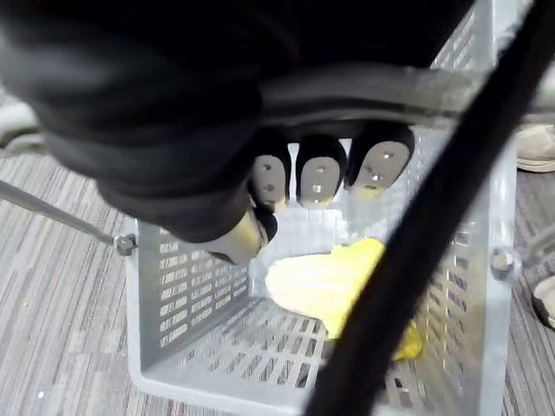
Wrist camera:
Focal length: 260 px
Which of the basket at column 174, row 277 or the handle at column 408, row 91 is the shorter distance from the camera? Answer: Should be the handle.
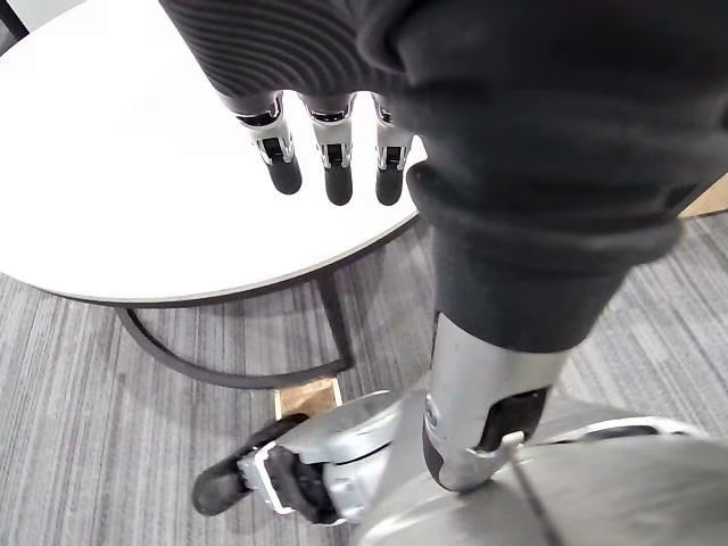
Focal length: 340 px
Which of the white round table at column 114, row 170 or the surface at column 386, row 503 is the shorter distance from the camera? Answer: Should be the surface at column 386, row 503.
